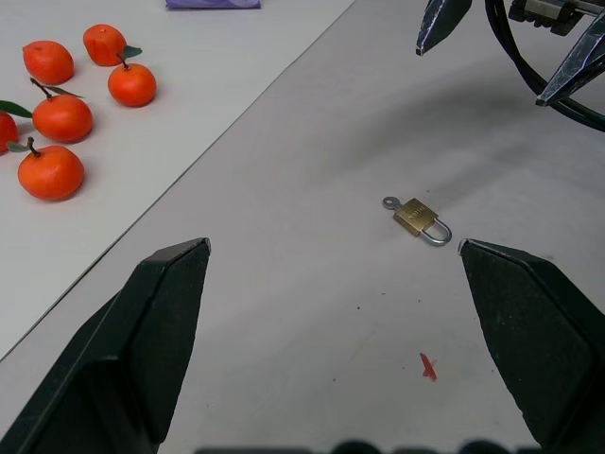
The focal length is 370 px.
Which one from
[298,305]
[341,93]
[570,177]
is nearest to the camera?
[298,305]

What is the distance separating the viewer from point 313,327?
211 mm

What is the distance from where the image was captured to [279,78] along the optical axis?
14.82 inches

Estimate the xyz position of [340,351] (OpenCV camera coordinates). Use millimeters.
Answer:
(21, 67, 204)

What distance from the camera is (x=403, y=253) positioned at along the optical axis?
0.802 feet

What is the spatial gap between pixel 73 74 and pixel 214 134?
0.177m

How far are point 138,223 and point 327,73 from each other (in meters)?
0.245

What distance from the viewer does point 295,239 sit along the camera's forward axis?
0.249 meters

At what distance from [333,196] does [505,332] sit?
198mm

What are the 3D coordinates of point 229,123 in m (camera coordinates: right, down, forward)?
(-0.064, -0.092, 0.328)

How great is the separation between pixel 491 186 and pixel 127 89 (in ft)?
1.029

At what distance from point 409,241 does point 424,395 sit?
98 millimetres

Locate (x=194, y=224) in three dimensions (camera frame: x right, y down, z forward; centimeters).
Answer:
(-7.4, -0.2, 25.7)

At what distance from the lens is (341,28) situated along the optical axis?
17.78 inches

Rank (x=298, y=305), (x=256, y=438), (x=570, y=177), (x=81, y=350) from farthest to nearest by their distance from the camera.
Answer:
(x=570, y=177), (x=298, y=305), (x=256, y=438), (x=81, y=350)

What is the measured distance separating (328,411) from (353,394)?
15 millimetres

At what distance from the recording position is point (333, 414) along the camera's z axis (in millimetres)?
183

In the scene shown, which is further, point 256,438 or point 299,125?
point 299,125

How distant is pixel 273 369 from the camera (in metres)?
0.196

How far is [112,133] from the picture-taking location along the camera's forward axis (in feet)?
1.031

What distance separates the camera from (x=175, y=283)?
3.08 inches

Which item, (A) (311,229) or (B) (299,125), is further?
(B) (299,125)

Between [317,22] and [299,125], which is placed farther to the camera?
[317,22]
